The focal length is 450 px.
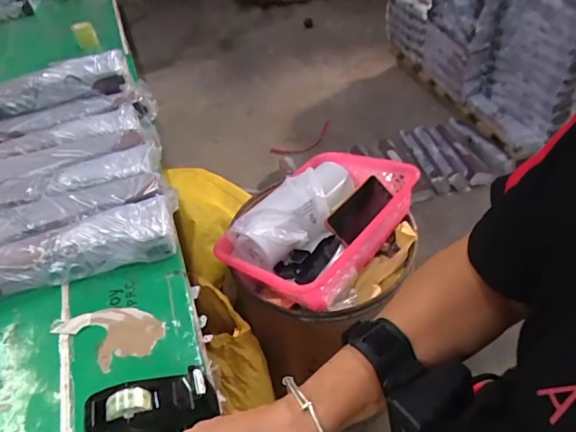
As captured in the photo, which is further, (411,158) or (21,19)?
(411,158)

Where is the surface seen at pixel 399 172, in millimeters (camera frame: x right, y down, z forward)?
(208, -81, 829)

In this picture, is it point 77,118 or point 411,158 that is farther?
point 411,158

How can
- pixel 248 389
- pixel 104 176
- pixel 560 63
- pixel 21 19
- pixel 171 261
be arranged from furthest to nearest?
1. pixel 21 19
2. pixel 560 63
3. pixel 248 389
4. pixel 104 176
5. pixel 171 261

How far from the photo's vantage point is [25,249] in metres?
0.581

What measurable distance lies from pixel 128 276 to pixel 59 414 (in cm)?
18.2

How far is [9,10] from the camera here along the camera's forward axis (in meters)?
1.301

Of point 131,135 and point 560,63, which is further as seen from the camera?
point 560,63

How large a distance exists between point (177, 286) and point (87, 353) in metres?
0.128

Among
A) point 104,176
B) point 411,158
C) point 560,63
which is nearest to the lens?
point 104,176

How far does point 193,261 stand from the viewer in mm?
1010

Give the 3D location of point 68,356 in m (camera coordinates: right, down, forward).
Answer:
(-0.254, 0.163, 0.519)

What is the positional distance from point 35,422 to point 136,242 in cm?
22.6

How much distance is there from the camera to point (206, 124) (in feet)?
5.506

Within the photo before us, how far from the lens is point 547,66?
3.953 ft

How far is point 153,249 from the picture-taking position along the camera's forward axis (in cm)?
60.2

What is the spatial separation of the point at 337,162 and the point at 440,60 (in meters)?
0.756

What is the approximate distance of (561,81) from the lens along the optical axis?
4.043 feet

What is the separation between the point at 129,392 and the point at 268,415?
0.171 metres

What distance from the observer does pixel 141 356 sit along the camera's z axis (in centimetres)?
51.3

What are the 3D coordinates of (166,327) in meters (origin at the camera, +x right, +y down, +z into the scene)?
(-0.146, 0.134, 0.537)

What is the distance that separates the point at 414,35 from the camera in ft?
5.428

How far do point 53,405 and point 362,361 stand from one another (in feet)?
1.180
